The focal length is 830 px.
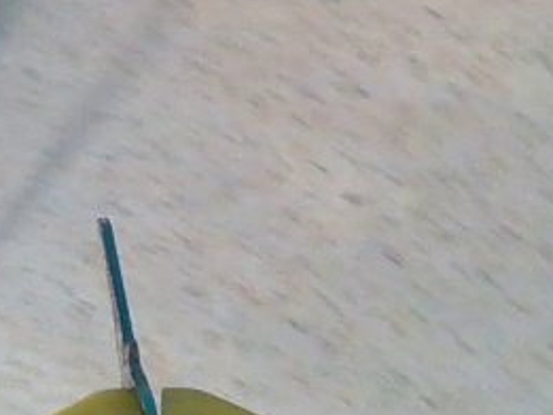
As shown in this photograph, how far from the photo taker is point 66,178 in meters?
0.353

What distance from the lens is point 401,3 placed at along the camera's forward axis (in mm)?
287

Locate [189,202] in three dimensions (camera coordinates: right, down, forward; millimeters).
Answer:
(-34, -2, 319)

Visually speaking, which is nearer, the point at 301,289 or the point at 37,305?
the point at 301,289

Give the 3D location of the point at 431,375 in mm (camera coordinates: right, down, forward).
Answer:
(45, 50, 265)

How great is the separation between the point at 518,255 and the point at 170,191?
131 mm

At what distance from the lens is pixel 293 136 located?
0.300 meters

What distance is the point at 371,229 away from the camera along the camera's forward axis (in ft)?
0.921

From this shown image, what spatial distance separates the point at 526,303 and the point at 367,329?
4.9 cm

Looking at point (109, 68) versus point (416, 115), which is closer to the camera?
point (416, 115)

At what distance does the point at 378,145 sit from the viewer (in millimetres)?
284

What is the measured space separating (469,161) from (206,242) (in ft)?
0.328

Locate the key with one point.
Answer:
(123, 320)

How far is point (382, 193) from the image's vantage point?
28.1 cm

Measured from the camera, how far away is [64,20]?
0.370 meters

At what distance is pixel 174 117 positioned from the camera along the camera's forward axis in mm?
329

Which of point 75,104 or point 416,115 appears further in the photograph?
point 75,104
